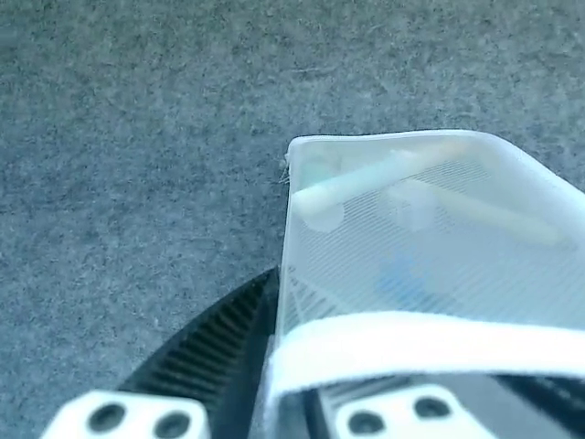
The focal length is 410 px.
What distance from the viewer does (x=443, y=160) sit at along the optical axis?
25.7 centimetres

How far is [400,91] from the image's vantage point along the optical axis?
276 millimetres

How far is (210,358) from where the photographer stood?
0.09 m

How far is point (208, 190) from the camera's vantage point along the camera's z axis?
274 millimetres

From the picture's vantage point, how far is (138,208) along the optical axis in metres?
0.28

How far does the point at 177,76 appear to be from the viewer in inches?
11.05

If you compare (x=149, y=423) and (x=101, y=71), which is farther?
(x=101, y=71)

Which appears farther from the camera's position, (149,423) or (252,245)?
(252,245)

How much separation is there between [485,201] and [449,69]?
3.83 inches

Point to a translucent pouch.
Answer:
[430, 247]

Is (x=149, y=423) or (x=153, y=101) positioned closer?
(x=149, y=423)

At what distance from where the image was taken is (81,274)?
0.27 meters

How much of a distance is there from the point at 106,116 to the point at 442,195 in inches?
8.79

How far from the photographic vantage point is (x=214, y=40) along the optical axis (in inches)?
11.09

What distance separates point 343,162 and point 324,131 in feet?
0.10

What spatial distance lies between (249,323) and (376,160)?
175 mm

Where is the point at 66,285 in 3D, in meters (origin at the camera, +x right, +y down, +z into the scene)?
(-0.148, 0.040, 0.273)

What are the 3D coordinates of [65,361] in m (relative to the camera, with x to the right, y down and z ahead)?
(-0.147, 0.089, 0.270)
